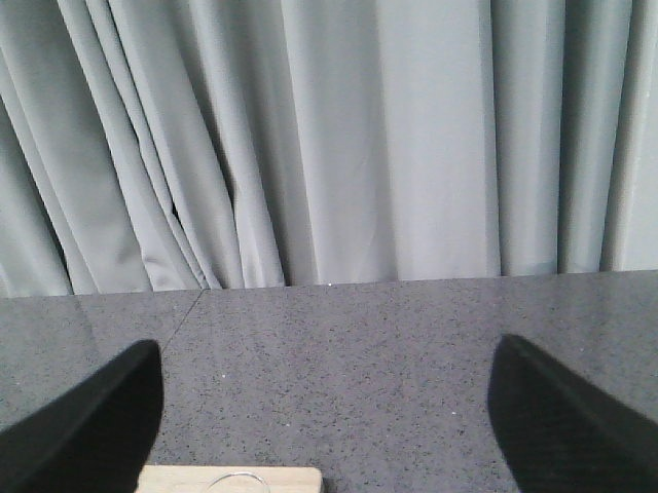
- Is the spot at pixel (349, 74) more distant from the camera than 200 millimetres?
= Yes.
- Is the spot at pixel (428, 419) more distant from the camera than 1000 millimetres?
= No.
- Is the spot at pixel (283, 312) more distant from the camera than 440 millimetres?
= Yes.
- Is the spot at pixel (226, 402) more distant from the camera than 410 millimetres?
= Yes.
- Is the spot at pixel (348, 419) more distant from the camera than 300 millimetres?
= Yes.
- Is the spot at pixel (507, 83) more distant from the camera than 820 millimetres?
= No.
